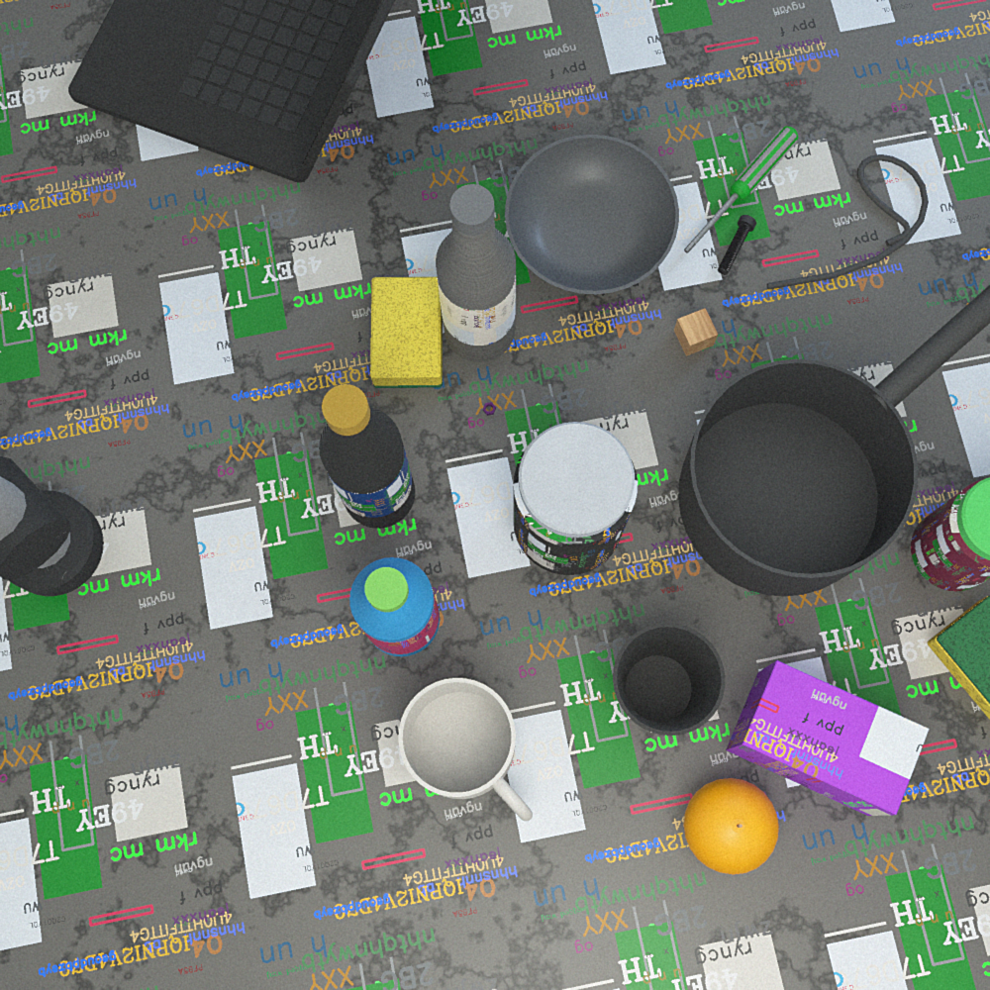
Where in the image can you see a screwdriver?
(753, 174)

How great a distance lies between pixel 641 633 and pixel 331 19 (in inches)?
24.36

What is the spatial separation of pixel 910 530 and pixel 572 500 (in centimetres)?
31.7

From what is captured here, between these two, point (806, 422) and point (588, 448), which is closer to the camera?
point (588, 448)

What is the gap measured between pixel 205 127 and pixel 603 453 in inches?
19.35

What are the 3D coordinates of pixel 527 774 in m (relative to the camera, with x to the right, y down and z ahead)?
(0.025, 0.218, 1.029)

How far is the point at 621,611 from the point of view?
1059 millimetres

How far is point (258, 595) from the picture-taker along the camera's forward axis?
1.07 meters

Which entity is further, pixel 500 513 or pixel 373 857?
pixel 500 513

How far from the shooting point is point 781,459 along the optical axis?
1084 millimetres

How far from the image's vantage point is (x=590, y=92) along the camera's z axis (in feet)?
3.85

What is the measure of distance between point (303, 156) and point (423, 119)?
11.2 cm

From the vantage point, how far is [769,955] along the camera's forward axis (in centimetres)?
99.4

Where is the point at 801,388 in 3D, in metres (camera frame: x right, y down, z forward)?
(0.246, -0.085, 1.059)

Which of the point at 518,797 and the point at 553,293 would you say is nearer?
the point at 518,797

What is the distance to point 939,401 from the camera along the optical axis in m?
1.10

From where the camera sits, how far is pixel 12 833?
1022mm

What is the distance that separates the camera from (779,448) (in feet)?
3.56

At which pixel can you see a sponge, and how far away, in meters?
(406,333), 1.088 meters
